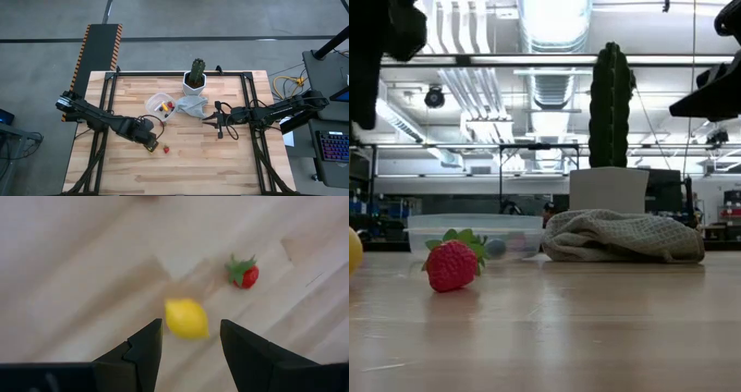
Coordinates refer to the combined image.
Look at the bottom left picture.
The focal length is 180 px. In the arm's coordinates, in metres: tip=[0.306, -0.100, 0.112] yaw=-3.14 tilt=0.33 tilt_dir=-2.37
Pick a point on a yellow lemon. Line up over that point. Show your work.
Yellow lemon: pixel (186, 318)
Where the gripper would land: (161, 299)
Error right in the image ≈ 0.022 m
Error up in the image ≈ -0.017 m
Image right, in the arm's axes = (cos(yaw), sin(yaw)) = (cos(-3.14), sin(-3.14)) = (-1.000, -0.002)
Image up, in the arm's axes = (-sin(yaw), cos(yaw)) = (0.002, -1.000)
Move = error right × image right + error up × image up = 0.022 × (-1.000, -0.002) + (-0.017) × (0.002, -1.000) = (-0.022, 0.017) m
Target = tip + move = (0.306, -0.100) + (-0.022, 0.017) = (0.284, -0.083) m
Length of the move = √((-0.022)² + 0.017²) = 0.028 m
Lined up before the move (within 0.02 m)? 0.028 ≥ 0.02, so no
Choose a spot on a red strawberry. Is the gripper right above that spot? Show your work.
Red strawberry: pixel (244, 273)
Where the gripper would land: (161, 299)
Error right in the image ≈ 0.096 m
Error up in the image ≈ 0.033 m
Image right, in the arm's axes = (cos(yaw), sin(yaw)) = (cos(-3.14), sin(-3.14)) = (-1.000, -0.002)
Image up, in the arm's axes = (-sin(yaw), cos(yaw)) = (0.002, -1.000)
Move = error right × image right + error up × image up = 0.096 × (-1.000, -0.002) + 0.033 × (0.002, -1.000) = (-0.096, -0.033) m
Target = tip + move = (0.306, -0.100) + (-0.096, -0.033) = (0.210, -0.133) m
Length of the move = √((-0.096)² + (-0.033)²) = 0.102 m
Lined up (within 0.02 m)? 0.102 ≥ 0.02, so no
